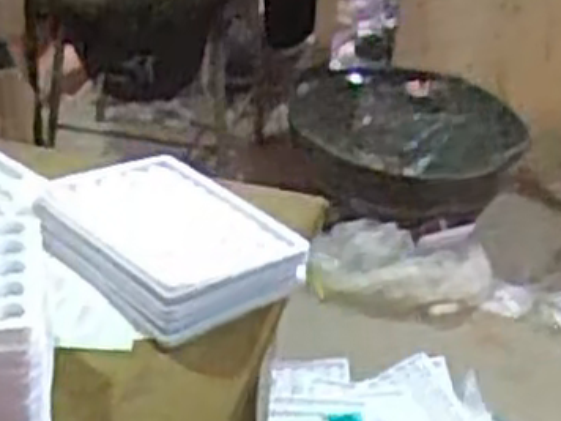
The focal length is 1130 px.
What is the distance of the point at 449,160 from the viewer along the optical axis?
2.06m

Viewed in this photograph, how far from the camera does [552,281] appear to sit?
1.85m

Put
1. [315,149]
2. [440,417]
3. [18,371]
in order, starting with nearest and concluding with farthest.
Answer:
[18,371], [440,417], [315,149]

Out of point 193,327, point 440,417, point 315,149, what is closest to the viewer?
point 193,327

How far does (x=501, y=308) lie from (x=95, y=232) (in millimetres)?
1325

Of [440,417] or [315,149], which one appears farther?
[315,149]

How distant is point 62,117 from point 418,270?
753 millimetres

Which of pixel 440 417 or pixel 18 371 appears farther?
pixel 440 417

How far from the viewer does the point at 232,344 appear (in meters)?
0.59

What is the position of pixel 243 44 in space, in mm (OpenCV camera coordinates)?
(-78, -350, 2384)

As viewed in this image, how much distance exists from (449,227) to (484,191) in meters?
0.12

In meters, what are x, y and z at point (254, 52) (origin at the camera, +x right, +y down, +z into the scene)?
(-0.056, -0.340, 2.430)

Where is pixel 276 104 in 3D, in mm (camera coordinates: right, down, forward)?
(-8, -213, 2274)

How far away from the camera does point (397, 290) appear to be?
71.32 inches

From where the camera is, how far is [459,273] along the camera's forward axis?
1.84m

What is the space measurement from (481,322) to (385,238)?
195 millimetres

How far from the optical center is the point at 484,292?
186.0 centimetres

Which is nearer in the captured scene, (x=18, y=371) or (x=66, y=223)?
(x=18, y=371)

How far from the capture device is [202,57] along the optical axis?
2.07 metres

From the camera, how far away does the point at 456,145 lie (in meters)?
2.06

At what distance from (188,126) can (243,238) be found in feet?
5.46

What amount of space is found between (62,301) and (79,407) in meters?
0.09

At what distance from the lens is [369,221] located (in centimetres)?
177.4
